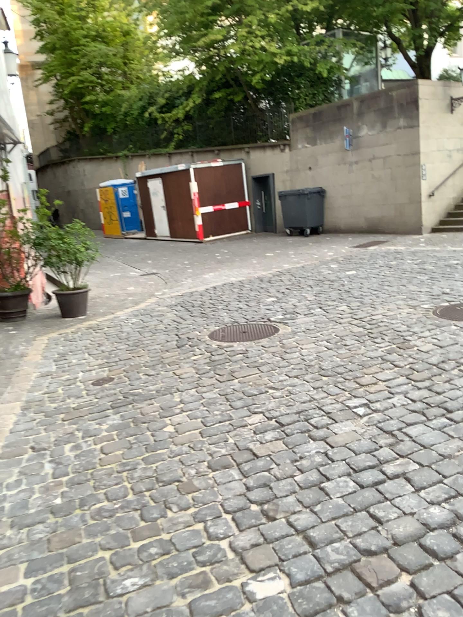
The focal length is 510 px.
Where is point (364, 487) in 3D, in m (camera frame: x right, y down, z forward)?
(0.61, 0.84, 2.38)

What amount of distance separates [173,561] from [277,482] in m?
0.66

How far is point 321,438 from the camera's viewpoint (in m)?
2.85

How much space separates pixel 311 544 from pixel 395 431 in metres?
1.03

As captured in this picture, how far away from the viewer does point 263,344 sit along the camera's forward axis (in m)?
4.68

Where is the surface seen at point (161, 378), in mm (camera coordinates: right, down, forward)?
(-564, 571, 4074)

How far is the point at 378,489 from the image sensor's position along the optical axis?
7.70 ft

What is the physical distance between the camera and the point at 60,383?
4.19 metres

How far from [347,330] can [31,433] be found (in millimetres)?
2871

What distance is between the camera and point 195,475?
8.64 ft

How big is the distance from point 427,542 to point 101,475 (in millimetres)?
1622

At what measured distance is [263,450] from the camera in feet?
9.17

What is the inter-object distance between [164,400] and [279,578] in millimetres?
1892

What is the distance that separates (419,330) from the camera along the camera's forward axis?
4.55 metres

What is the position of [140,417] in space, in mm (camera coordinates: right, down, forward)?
(-612, 730, 3385)

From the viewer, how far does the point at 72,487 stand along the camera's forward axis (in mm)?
2623

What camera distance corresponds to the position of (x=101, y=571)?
202 cm

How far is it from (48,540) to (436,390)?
242 centimetres
